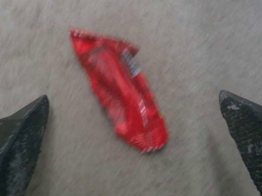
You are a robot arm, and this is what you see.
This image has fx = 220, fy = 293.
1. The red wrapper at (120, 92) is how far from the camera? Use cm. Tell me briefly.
About 13.2 centimeters from the camera.
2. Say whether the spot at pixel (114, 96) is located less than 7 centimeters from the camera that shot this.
no
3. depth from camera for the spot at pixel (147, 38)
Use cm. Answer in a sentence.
It's about 16.3 centimeters away.
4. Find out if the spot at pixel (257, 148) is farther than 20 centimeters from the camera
no
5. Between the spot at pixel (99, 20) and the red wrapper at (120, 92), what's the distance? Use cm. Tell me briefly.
roughly 4.9 centimeters
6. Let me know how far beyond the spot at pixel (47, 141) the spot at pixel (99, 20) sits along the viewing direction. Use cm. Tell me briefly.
Roughly 4.0 centimeters.
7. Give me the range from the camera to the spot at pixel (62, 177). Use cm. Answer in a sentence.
It's roughly 11.2 centimeters from the lens.
